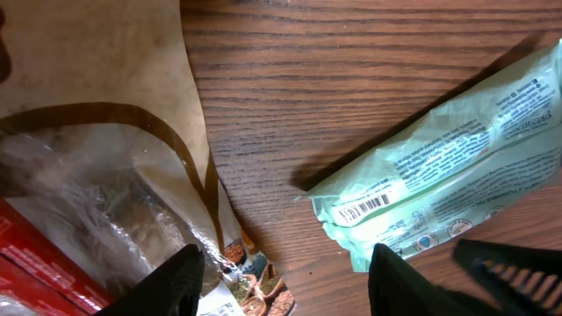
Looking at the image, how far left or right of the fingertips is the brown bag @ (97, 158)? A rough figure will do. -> Left: 63 millimeters.
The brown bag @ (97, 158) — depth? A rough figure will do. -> Approx. 98 millimeters.
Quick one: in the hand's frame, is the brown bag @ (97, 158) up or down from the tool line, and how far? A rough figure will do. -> Up: 29 millimeters.
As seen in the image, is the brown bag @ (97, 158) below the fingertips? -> No.
